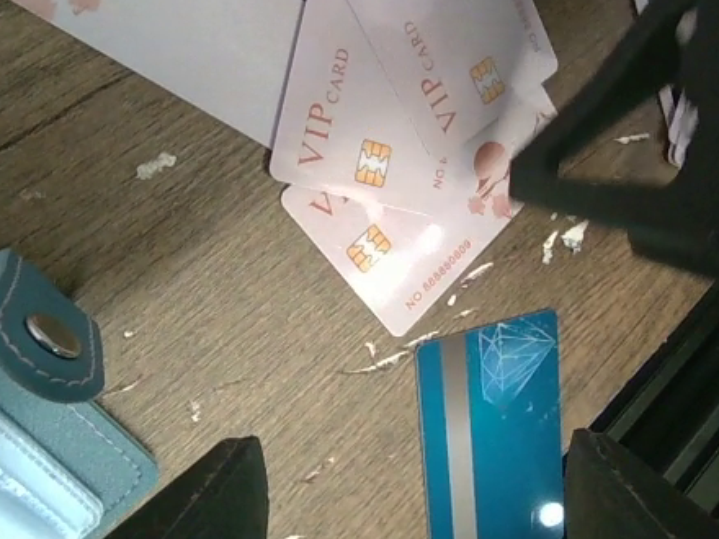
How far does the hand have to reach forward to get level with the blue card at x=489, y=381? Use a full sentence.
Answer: The fingertips would draw even with the blue card at x=489, y=381 after a forward move of 3.6 inches.
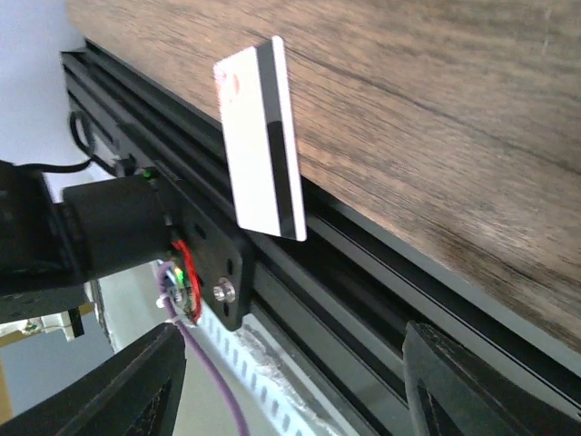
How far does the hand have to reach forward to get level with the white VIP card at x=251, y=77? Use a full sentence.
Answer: The fingertips would draw even with the white VIP card at x=251, y=77 after a forward move of 3.9 inches.
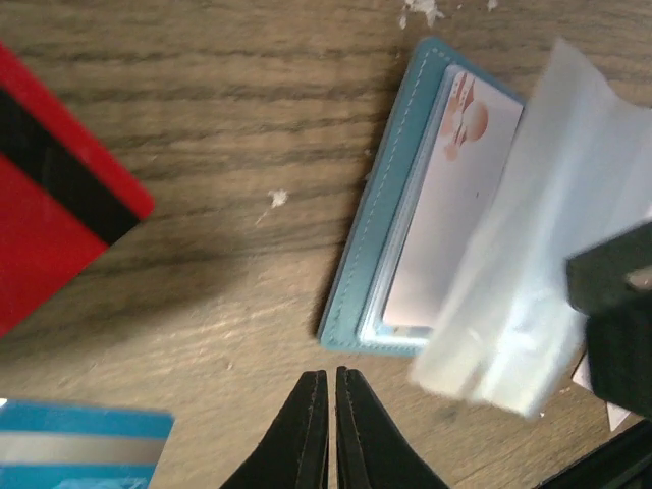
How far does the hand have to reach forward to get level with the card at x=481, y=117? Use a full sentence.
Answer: The fingertips would draw even with the card at x=481, y=117 after a forward move of 2.6 inches.
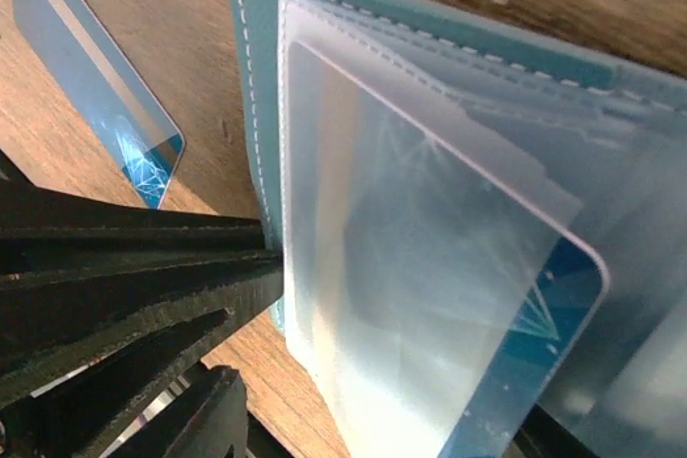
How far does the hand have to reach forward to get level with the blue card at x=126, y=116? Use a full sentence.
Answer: The fingertips would draw even with the blue card at x=126, y=116 after a forward move of 3.1 inches.
